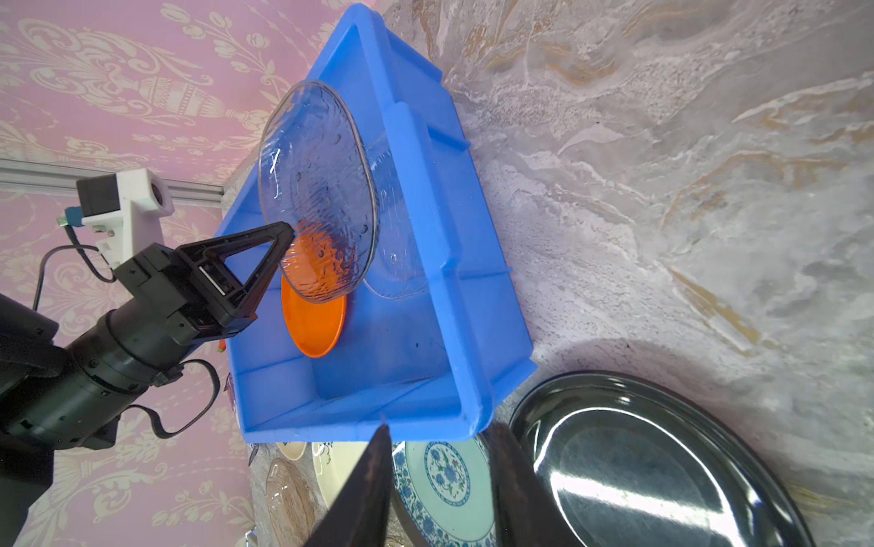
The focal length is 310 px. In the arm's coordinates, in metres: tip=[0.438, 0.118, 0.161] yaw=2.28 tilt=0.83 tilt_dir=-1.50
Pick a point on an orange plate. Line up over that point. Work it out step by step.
Orange plate: pixel (314, 322)
Going straight down, the gripper lands at: (580, 345)
Offset right in the image ≈ -0.321 m
Offset up in the image ≈ -0.019 m, after correcting for the viewing angle (in raw pixels, the point is above the landing spot)
Image right, in the arm's axes = (cos(yaw), sin(yaw)) = (cos(2.28), sin(2.28)) = (-0.651, 0.759)
Image up, in the arm's axes = (-sin(yaw), cos(yaw)) = (-0.759, -0.651)
Move = offset right * image right + offset up * image up = -0.321 * (-0.651, 0.759) + (-0.019) * (-0.759, -0.651) = (0.223, -0.231) m
New position = tip + move = (0.438, 0.118) + (0.223, -0.231) = (0.661, -0.113) m
Length of the move = sqrt(0.223^2 + (-0.231)^2) = 0.321 m
Lined up already (within 0.02 m)? 0.321 >= 0.02, so no
